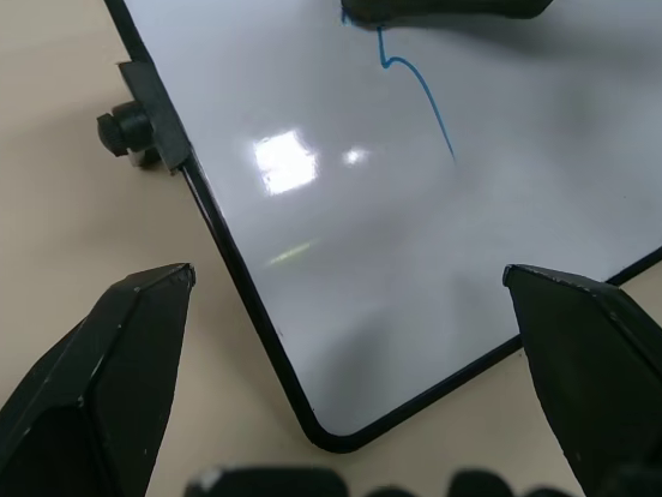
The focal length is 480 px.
(1) i need the depth for the spot at 304,246
Tell me briefly.
Solution: 14.4cm.
(2) How far away from the viewer does the spot at 408,402 sit? Tell me briefly.
Solution: Roughly 15.1cm from the viewpoint.
(3) How much distance separates the camera from the spot at 348,167? Tell me briefly.
Solution: 14.9cm, roughly.
(4) Let me know the depth of the spot at 121,124. Tell me briefly.
Solution: About 12.7cm.
(5) I want to know how far the spot at 428,333 is from the camera. Tell me briefly.
Solution: 15.4cm, roughly.
(6) If I'm looking through this camera, how far away is the spot at 348,387? Answer in a sentence.
Solution: I'd estimate 14.6cm.
(7) Where along the depth axis is the spot at 277,453, counting from the camera? Tell me briefly.
Solution: About 15.0cm from the camera.
